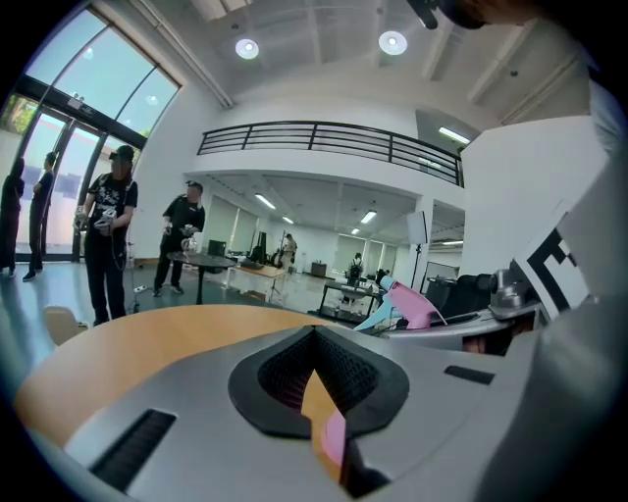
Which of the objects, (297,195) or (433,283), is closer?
(433,283)

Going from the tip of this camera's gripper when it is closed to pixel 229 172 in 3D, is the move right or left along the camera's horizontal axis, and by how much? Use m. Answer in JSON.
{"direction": "left", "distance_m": 1.636}

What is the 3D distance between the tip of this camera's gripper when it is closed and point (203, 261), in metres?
1.618

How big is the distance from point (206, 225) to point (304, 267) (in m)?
3.937

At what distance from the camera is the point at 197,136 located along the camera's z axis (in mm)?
2457

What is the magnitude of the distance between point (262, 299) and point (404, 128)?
4.233 metres

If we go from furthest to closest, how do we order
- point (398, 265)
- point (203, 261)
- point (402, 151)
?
point (398, 265), point (402, 151), point (203, 261)

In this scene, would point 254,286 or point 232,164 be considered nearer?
point 232,164

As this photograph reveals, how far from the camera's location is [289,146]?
235.8cm

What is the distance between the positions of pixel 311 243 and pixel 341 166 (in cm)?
429.4

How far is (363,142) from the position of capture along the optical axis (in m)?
2.143

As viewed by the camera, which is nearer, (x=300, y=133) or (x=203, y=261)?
(x=203, y=261)

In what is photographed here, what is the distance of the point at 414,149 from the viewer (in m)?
2.051

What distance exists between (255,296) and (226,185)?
348.5 centimetres

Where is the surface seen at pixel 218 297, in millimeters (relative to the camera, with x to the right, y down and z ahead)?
(-1502, 709, 2061)

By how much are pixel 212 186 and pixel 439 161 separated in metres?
5.410

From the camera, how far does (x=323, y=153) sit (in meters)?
2.109

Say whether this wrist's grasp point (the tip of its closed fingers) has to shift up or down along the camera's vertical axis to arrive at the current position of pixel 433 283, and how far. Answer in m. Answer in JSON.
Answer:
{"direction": "down", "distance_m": 0.339}

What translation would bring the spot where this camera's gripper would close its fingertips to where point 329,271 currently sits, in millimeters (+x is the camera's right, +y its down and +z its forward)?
(646, 699, 5928)

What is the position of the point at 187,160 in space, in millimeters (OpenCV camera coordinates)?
(-2893, -2146, 2471)

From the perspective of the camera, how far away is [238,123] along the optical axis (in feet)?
8.446

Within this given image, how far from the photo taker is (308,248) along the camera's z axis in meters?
6.203

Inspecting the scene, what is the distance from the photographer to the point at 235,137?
2.491m

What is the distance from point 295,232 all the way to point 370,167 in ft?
15.425

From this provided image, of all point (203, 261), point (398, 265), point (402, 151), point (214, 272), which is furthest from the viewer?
point (398, 265)

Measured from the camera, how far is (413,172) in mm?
1906

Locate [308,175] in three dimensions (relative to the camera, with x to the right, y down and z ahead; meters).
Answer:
(-0.076, -1.243, 2.226)
